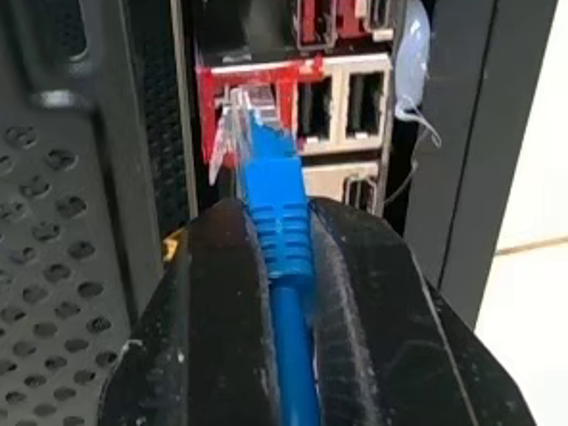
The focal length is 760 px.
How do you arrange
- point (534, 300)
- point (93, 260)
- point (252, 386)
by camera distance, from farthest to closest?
point (534, 300) → point (93, 260) → point (252, 386)

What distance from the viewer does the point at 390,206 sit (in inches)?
6.15

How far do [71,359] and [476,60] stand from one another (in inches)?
3.97

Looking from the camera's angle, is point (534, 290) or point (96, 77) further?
point (534, 290)

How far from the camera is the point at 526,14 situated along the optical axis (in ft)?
0.434

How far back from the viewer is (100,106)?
0.122 m

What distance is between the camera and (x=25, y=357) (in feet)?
0.512

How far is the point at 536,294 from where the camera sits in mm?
266

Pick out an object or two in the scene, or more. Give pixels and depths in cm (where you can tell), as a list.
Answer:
- blue ethernet cable [284, 269]
- port [221, 102]: 13.0 cm

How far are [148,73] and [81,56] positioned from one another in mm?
15

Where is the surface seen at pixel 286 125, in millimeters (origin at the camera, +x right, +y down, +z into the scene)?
(0, -16, 136)

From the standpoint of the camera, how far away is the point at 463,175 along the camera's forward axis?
0.154 meters

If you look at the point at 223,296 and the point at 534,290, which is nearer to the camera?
the point at 223,296

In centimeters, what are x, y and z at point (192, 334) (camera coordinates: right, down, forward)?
(-0.8, 1.1, 6.7)

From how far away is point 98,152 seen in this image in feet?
0.416

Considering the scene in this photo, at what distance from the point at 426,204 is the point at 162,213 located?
0.054m

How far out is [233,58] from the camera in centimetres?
12.7

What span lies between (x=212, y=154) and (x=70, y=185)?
2.6 cm
